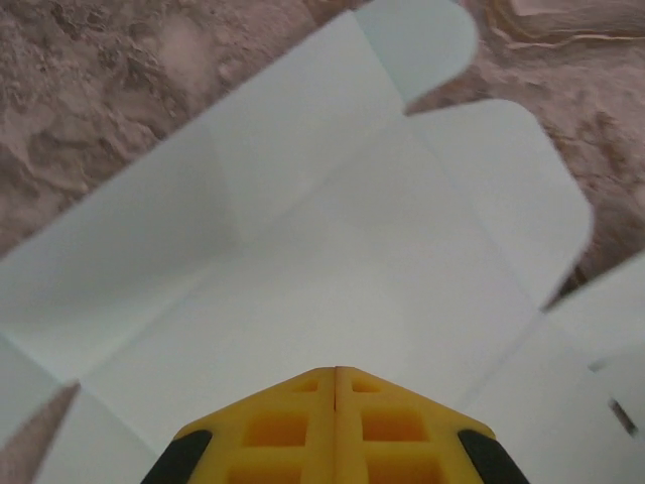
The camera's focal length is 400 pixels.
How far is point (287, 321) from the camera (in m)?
0.137
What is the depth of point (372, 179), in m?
0.145
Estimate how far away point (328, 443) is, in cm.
6.0
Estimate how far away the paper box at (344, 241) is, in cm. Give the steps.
Actual span ≈ 21.0 cm
Edges: (28, 241), (586, 241)
Apparent span = 586 − 28 = 558 px
Depth = focal length × actual span / apparent span = 400 × 21.0 / 558 = 15.1 cm
